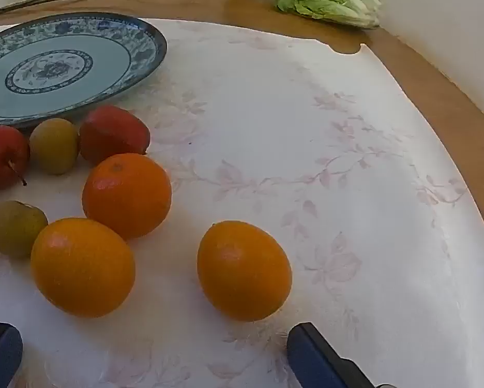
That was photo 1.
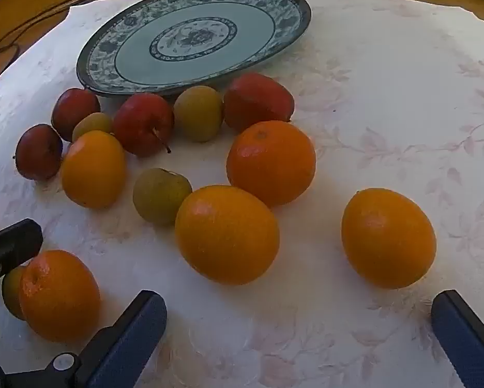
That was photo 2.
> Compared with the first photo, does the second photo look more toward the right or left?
Left.
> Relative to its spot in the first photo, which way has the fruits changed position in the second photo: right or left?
Right.
